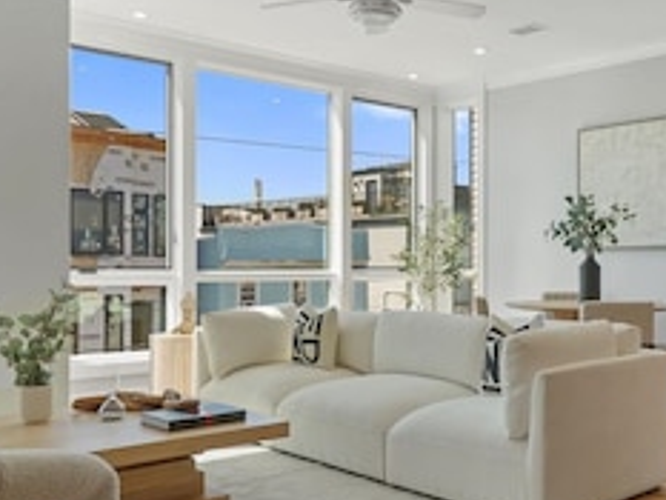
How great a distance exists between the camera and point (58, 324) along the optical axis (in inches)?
152

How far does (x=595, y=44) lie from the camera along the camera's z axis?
6.13 meters

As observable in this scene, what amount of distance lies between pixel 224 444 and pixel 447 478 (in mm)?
956

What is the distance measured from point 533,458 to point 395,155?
5.31 m

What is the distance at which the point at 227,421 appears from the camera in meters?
3.56

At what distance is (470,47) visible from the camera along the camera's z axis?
21.3ft

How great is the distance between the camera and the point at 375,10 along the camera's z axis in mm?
4216

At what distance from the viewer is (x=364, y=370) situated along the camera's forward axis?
16.4ft

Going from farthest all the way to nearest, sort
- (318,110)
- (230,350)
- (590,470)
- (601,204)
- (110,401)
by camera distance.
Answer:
(318,110) > (601,204) > (230,350) > (110,401) > (590,470)

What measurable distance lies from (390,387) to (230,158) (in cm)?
338

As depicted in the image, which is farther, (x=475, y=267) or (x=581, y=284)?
(x=475, y=267)

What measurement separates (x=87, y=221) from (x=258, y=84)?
6.22 ft

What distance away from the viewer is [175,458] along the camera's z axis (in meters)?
3.52

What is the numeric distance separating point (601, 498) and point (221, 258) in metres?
4.36

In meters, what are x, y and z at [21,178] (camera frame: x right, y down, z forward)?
(-1.76, -0.41, 5.29)

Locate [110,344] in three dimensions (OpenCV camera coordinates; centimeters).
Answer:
(-158, 73, 648)

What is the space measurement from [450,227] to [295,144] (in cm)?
162

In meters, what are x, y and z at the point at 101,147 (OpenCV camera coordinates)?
(-1.63, -0.75, 6.51)

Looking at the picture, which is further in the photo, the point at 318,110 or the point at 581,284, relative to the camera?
the point at 318,110

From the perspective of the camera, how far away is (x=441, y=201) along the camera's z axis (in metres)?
8.02

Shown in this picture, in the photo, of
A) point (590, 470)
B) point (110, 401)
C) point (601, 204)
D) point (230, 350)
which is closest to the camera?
point (590, 470)

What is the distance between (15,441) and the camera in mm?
3384

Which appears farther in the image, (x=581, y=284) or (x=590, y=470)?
(x=581, y=284)
